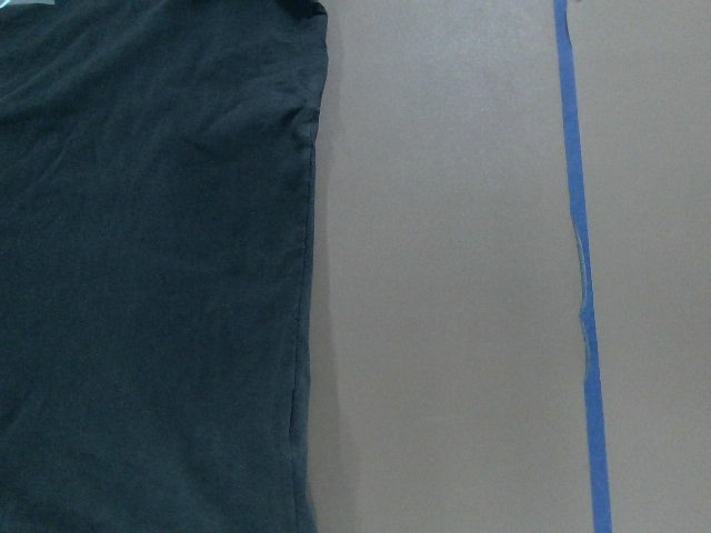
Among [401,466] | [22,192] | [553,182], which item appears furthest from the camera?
[22,192]

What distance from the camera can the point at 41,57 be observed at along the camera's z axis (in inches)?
14.72

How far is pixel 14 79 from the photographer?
0.371 meters

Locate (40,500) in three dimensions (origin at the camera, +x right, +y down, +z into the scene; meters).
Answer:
(-0.194, 0.145, 0.314)

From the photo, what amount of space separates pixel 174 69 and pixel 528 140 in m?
0.249

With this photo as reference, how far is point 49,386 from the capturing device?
0.329m

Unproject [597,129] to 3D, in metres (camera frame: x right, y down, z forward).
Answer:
(0.157, -0.089, 0.335)

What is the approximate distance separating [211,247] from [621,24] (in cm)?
31.5

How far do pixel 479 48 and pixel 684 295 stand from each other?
20.8cm

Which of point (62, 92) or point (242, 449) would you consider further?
point (62, 92)

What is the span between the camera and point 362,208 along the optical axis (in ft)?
1.112

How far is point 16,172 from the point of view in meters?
0.357

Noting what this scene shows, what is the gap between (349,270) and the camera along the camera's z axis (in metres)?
0.331

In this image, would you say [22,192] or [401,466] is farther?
[22,192]

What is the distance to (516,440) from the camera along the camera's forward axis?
30.2 centimetres

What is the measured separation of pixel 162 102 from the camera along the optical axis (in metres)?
0.358

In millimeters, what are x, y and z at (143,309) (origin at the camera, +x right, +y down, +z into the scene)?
(-139, 29, 335)

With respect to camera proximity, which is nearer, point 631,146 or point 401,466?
point 401,466

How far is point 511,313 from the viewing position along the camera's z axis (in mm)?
317

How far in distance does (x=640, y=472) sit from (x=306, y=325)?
8.35 inches

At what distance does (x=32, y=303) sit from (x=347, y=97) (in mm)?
253

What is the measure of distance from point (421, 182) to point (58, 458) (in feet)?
0.946

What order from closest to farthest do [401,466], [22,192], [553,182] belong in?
[401,466] → [553,182] → [22,192]
